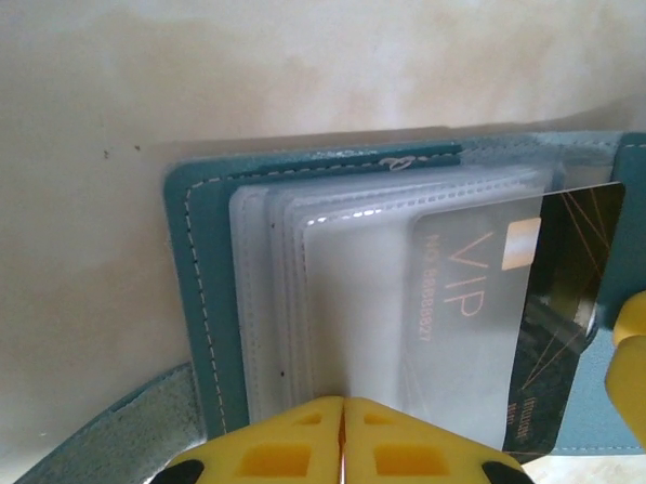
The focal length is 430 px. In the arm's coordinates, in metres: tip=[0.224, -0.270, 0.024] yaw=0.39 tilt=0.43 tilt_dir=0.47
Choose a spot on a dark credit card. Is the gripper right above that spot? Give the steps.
Dark credit card: pixel (574, 269)
Where the gripper would land: (322, 384)
Error right in the image ~ 0.057 m
Error up in the image ~ 0.028 m
Image right, in the arm's axes = (cos(yaw), sin(yaw)) = (cos(0.39), sin(0.39)) = (0.925, 0.380)
Image up, in the arm's axes = (-sin(yaw), cos(yaw)) = (-0.380, 0.925)
Move = error right * image right + error up * image up = 0.057 * (0.925, 0.380) + 0.028 * (-0.380, 0.925) = (0.042, 0.048) m
Target = tip + move = (0.224, -0.270) + (0.042, 0.048) = (0.266, -0.222) m
Distance to move = sqrt(0.042**2 + 0.048**2) = 0.064 m
Lined up (within 0.02 m)? 0.064 >= 0.02, so no
